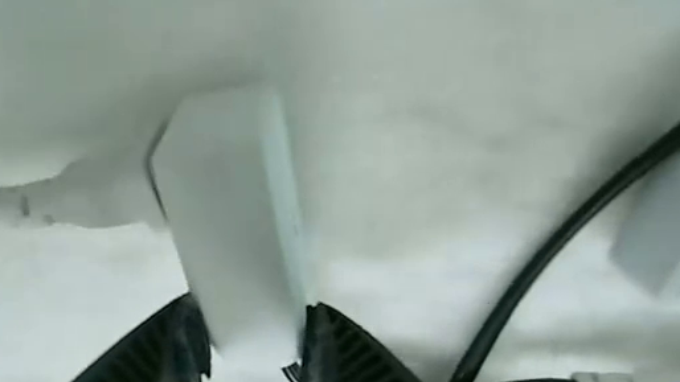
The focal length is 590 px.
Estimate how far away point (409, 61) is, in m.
0.112
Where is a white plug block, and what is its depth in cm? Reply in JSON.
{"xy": [222, 173], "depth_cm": 10.4}
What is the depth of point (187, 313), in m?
0.120
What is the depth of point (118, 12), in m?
0.108
